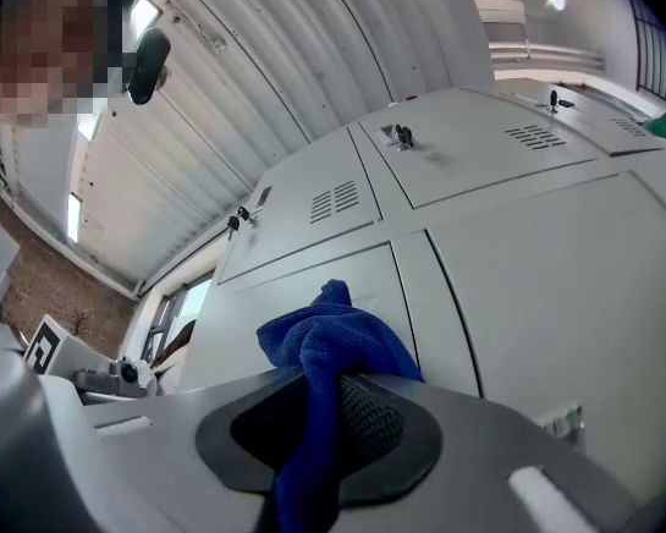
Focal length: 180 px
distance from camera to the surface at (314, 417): 3 inches
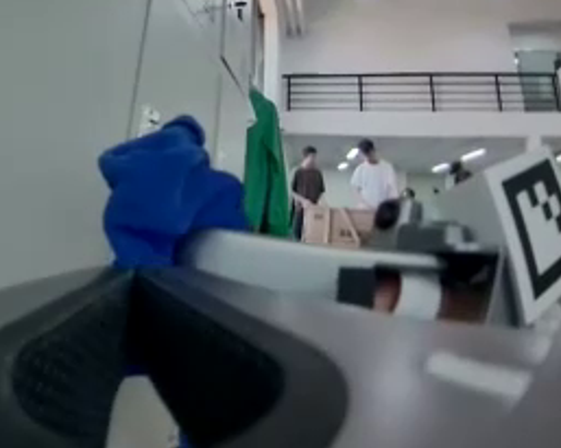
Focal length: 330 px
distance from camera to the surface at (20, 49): 5 inches
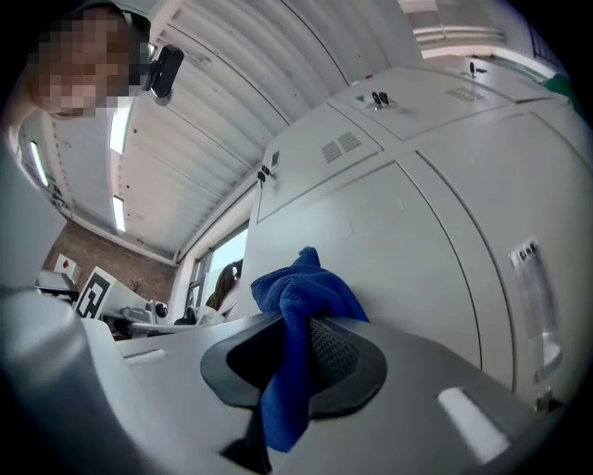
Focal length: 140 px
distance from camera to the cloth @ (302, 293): 4 inches
